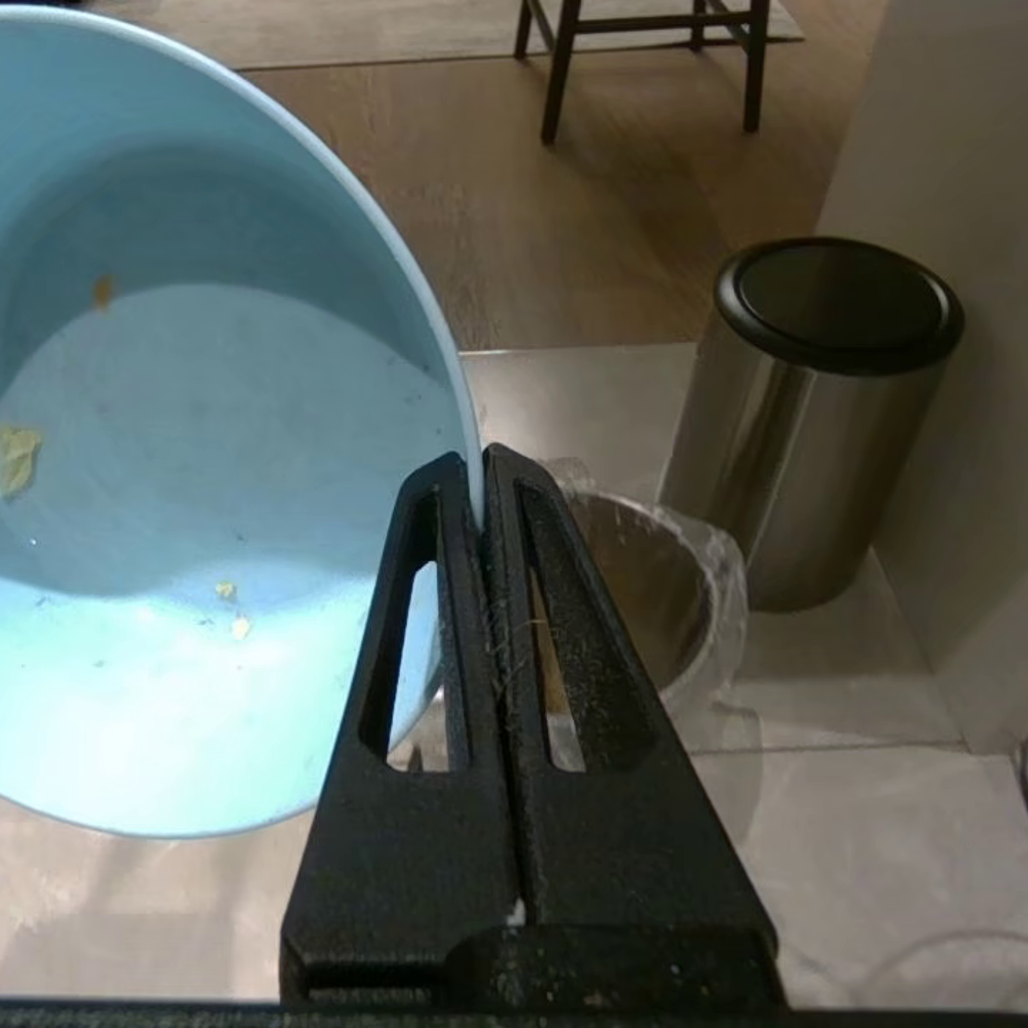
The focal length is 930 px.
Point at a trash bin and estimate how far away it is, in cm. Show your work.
Location: (833, 333)
Edges: (692, 374), (901, 464)
Apparent size = √((901 − 692)² + (464 − 374)²) = 228 px
Real size ≈ 20.0 cm
Depth = focal length × real size / apparent size = 930 × 20.0 / 228 = 81.6 cm
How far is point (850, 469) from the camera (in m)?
0.81
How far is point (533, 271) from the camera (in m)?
1.44
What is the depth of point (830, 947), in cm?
73.0
